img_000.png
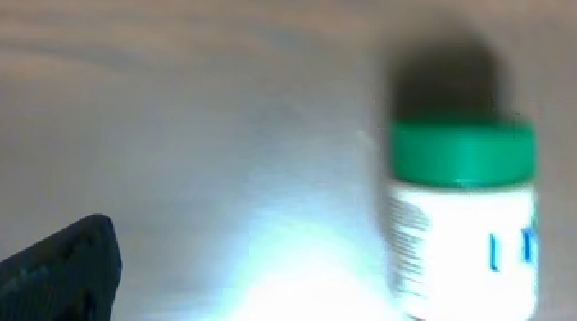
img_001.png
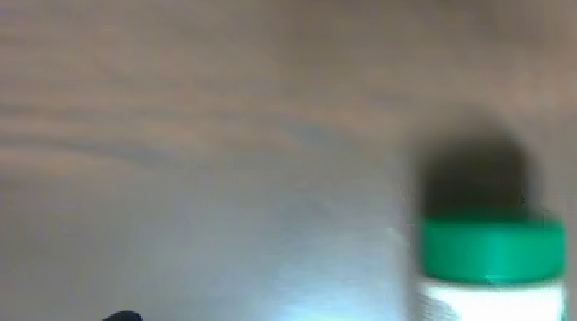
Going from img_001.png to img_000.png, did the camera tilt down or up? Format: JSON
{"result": "down"}
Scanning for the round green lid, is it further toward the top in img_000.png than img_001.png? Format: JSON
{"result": "yes"}
